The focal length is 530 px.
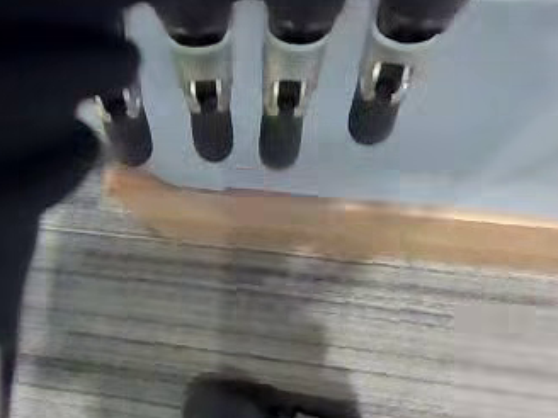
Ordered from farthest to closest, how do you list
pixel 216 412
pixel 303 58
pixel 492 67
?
pixel 216 412 > pixel 492 67 > pixel 303 58

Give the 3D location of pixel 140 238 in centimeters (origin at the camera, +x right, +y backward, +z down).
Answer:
(-16.6, -62.2, 3.5)

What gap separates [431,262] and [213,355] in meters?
0.278

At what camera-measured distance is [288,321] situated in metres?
0.635

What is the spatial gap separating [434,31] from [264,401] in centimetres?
56.2

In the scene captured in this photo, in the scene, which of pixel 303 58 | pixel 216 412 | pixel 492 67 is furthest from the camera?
pixel 216 412

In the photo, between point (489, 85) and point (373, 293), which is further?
point (373, 293)

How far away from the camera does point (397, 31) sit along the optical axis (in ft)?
0.387

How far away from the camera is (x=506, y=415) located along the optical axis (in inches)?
24.48

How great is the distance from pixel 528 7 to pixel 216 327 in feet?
1.620

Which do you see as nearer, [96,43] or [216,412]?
[96,43]

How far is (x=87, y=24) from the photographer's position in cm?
5.8

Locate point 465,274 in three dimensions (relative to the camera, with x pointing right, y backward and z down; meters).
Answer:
(0.216, -0.662, 0.078)

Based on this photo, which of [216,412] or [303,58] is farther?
[216,412]

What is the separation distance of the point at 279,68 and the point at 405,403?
0.556 m

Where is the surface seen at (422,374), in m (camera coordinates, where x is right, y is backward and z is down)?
(0.160, -0.629, 0.188)

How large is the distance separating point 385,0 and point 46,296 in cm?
60.4

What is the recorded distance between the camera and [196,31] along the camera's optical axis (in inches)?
4.25

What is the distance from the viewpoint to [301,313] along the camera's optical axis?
2.107 ft

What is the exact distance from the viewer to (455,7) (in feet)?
0.349

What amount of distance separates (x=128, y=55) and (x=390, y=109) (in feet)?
0.342

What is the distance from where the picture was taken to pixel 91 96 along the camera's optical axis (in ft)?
0.210

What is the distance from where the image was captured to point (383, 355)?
636mm
